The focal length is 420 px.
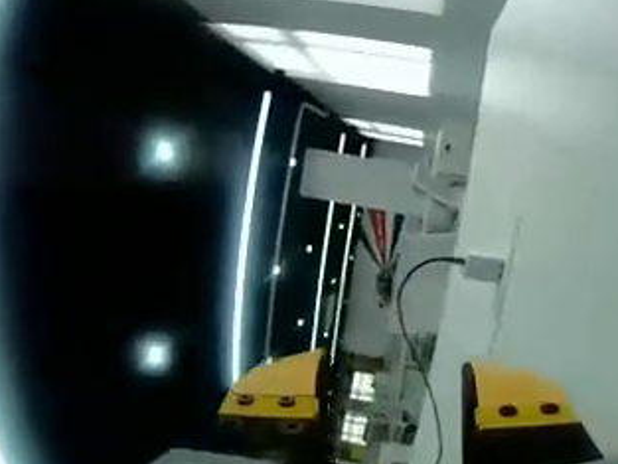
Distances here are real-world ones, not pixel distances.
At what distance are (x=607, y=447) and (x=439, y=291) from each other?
1.384 metres

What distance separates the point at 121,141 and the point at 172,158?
59.8 cm

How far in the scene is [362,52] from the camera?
2.950m

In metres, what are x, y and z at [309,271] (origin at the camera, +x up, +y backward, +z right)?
(-0.552, -5.879, -0.009)

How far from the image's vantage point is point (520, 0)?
0.631 m

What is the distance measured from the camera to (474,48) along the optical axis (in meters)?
2.202

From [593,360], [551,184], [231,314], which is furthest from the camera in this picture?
[231,314]

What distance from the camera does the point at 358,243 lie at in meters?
5.584

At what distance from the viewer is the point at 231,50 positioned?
3.588 meters

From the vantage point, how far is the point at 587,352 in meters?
0.229

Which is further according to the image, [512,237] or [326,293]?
[326,293]

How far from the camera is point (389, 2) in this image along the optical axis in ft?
6.164

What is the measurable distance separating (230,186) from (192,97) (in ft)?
3.493

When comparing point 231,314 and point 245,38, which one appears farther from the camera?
point 231,314

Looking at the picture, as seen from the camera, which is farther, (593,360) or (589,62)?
(589,62)

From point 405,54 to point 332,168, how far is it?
274.1cm

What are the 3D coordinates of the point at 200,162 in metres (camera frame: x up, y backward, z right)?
(0.581, -3.659, -0.991)

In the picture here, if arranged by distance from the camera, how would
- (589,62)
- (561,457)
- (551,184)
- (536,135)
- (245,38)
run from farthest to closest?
(245,38) → (536,135) → (551,184) → (589,62) → (561,457)

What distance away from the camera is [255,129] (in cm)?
428.7

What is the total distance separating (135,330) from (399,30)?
10.025 ft

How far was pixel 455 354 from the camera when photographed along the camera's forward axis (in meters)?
0.800

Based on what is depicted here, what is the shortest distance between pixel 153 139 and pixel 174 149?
27.3 centimetres

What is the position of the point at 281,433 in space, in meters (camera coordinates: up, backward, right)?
(-0.040, -0.077, -0.007)
